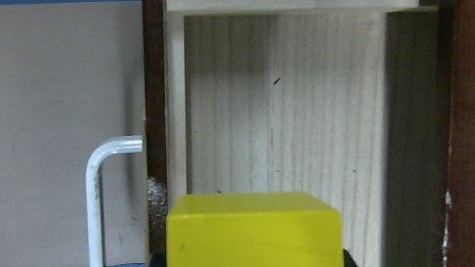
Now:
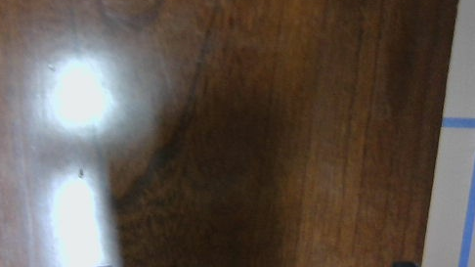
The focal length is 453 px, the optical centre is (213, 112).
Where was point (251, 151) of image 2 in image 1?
out of view
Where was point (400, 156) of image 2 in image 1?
out of view
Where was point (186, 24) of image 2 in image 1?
out of view
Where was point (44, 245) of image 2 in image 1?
out of view
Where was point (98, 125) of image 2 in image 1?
out of view
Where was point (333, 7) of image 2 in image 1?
out of view
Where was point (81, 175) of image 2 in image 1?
out of view
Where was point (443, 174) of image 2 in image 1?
out of view
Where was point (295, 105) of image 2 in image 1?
out of view
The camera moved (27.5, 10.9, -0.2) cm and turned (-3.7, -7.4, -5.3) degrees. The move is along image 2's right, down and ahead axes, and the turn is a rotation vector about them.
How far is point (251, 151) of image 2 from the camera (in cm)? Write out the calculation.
Same point in image 1: out of view, so can't triangulate
Depth by eye ~ 22.4 cm
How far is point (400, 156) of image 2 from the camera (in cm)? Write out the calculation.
Same point in image 1: out of view, so can't triangulate
Depth by eye ~ 22.5 cm
